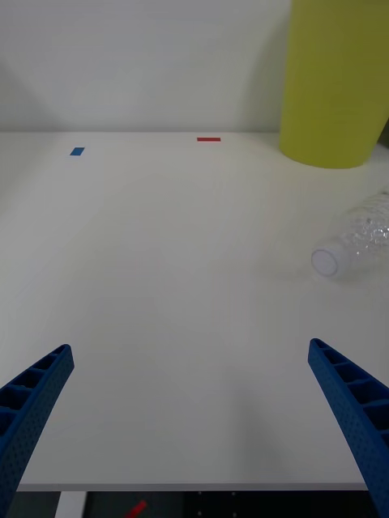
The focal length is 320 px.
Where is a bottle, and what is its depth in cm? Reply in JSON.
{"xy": [362, 235], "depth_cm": 31.4}
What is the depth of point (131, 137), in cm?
62.7
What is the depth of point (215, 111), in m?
0.62
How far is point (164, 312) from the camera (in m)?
0.30
